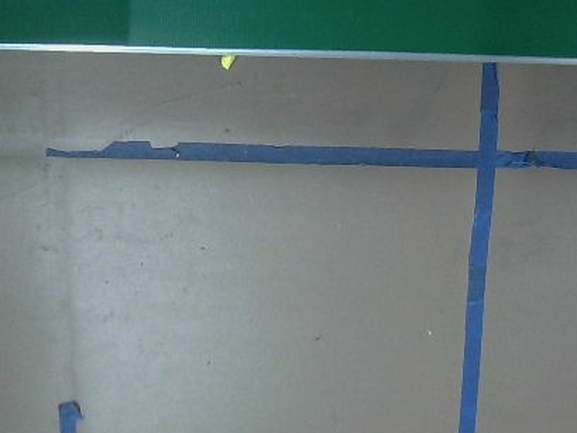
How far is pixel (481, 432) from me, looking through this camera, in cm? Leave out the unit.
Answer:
39.3
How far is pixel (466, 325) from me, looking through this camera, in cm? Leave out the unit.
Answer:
38.3
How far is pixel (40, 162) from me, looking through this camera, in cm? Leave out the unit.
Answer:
39.0
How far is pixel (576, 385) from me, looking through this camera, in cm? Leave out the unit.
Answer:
38.3
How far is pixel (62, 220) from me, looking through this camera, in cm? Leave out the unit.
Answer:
39.5
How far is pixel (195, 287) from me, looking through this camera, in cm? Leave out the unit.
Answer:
39.4
